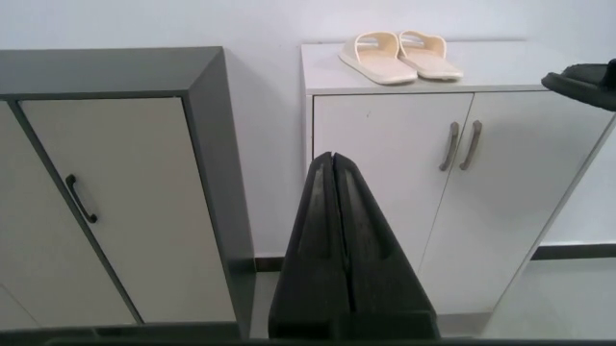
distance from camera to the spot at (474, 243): 30 inches
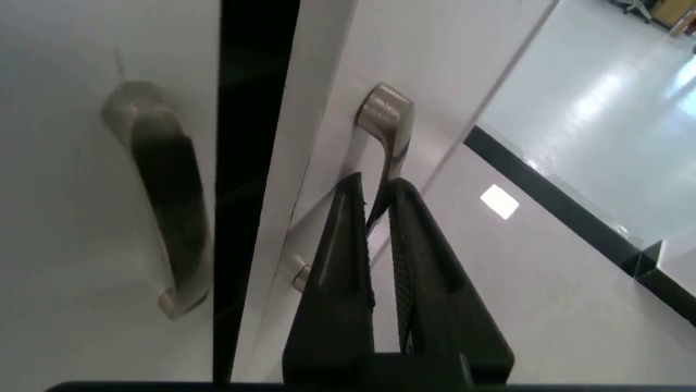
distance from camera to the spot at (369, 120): 4 inches
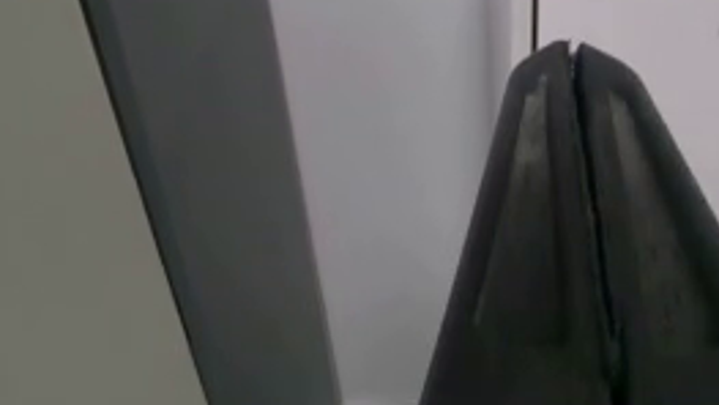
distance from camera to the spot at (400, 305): 42 inches
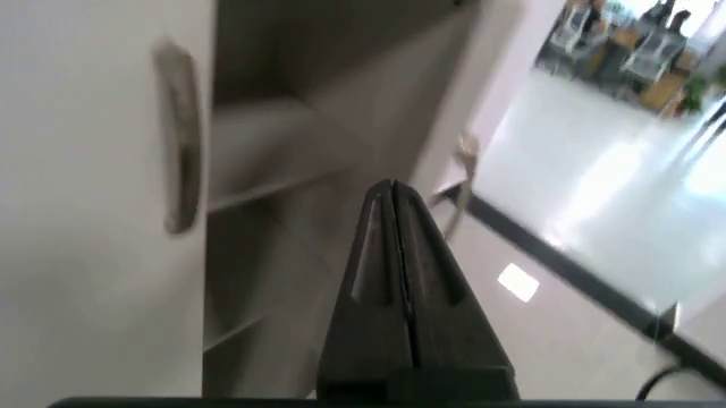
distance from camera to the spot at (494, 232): 58 inches
